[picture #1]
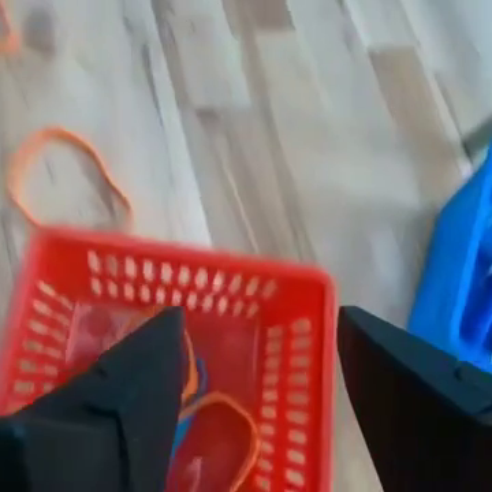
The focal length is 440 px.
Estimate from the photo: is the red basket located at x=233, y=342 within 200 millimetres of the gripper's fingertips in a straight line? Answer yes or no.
Yes
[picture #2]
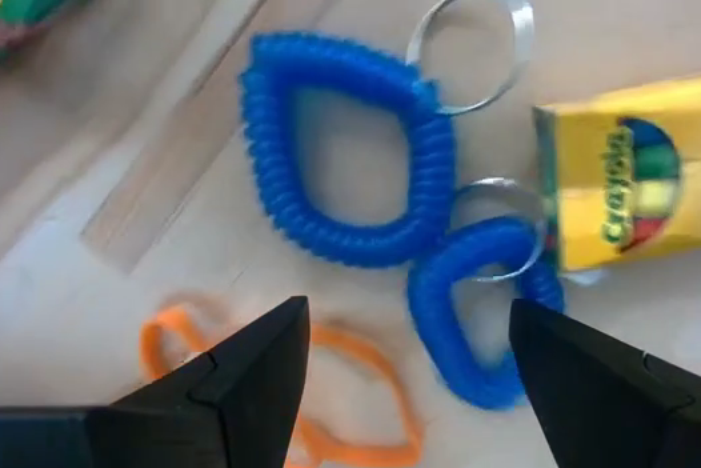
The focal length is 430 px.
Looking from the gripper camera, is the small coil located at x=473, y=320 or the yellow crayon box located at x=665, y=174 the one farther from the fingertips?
The yellow crayon box
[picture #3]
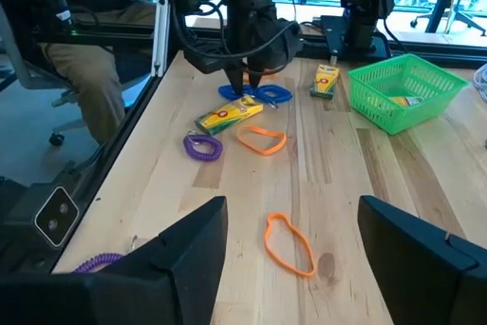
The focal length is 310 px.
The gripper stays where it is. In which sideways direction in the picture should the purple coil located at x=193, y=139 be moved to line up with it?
Right
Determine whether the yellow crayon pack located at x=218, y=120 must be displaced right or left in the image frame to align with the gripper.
Right
